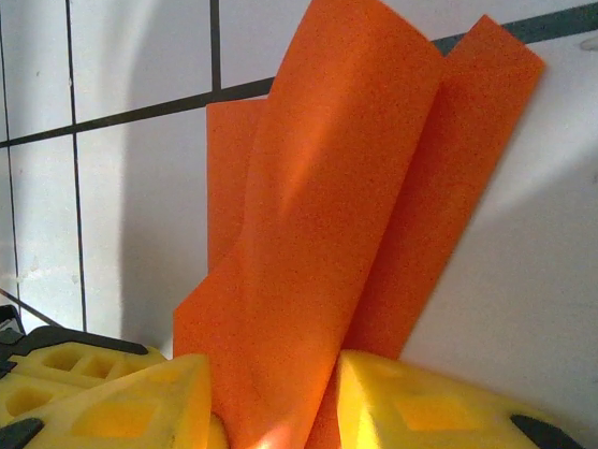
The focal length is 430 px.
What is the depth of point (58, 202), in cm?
20.9
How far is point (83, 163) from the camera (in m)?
0.185
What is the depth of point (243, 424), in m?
0.109
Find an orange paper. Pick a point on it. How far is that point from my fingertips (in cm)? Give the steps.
Where the fingertips would meet: at (272, 374), depth ≈ 9.3 cm
Orange paper: at (347, 105), depth ≈ 8.4 cm
Forward = object depth − fingertip depth = 8.4 − 9.3 = -0.9 cm
Right of the fingertips ≈ 1.5 cm
Down from the fingertips ≈ -5.7 cm
Total distance = √(forward² + right² + down²) = √((-0.9)² + 1.5² + (-5.7)²) = 6.0 cm
